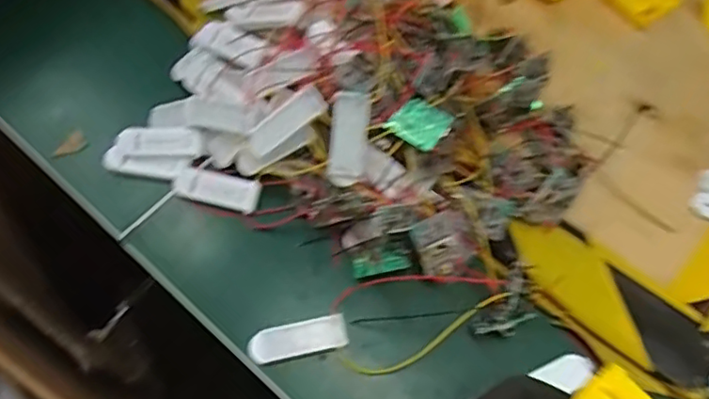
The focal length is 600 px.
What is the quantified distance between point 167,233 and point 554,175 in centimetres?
25.7

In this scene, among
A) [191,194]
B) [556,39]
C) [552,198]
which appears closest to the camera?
[552,198]

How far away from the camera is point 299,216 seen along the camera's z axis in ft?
1.32

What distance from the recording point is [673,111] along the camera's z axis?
43.7 cm

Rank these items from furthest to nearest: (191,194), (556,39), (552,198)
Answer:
(556,39) → (191,194) → (552,198)

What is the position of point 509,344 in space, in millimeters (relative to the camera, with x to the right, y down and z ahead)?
(98, 92, 382)

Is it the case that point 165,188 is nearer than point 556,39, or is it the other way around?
point 165,188

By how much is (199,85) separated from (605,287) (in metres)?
0.30

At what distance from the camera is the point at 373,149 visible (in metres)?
0.38

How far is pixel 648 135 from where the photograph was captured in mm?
428

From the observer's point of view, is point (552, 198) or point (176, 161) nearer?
point (552, 198)

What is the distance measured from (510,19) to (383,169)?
17.5cm

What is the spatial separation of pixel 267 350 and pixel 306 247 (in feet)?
0.24

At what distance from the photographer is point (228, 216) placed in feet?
1.35

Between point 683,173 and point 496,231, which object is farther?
point 683,173

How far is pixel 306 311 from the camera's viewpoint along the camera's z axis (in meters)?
0.39

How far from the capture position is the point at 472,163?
0.40 meters

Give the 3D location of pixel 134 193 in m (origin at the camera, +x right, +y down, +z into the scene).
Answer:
(-0.157, -0.004, 0.430)

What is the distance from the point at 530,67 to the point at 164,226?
0.28 meters

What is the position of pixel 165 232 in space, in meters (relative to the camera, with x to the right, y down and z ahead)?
(-0.129, 0.023, 0.410)

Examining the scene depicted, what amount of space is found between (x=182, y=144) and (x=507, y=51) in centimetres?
23.4

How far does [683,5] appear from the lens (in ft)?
1.53

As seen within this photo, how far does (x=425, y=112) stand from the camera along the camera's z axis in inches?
14.71
